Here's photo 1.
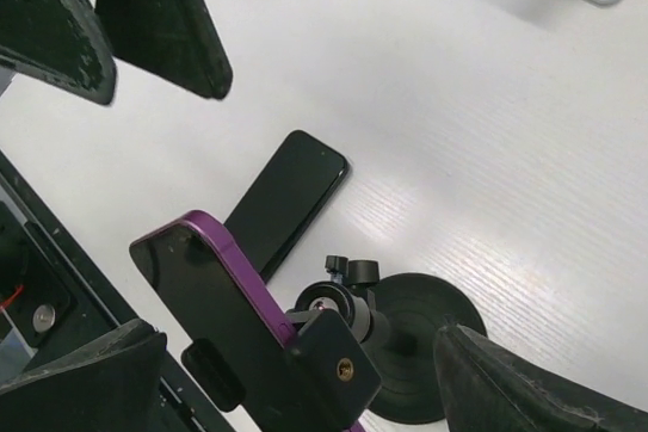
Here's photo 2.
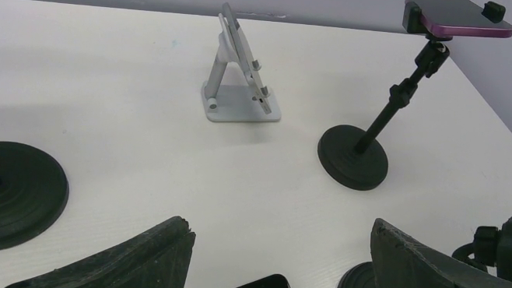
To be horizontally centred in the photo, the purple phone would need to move left.
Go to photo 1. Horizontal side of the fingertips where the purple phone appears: left
